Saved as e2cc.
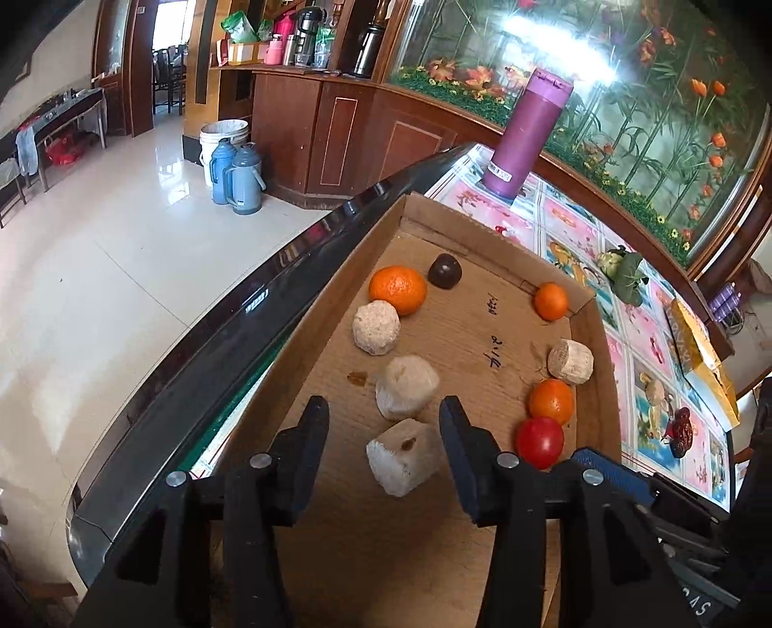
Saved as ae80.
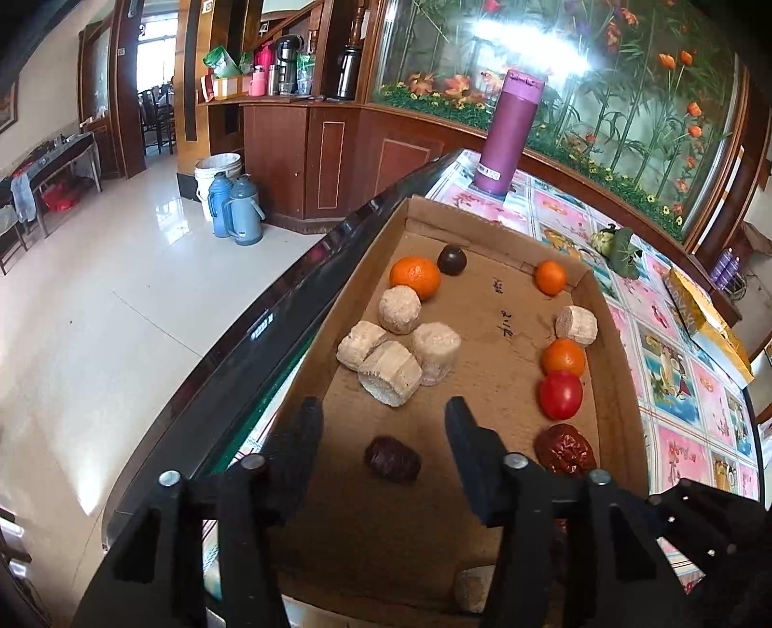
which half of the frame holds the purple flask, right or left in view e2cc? right
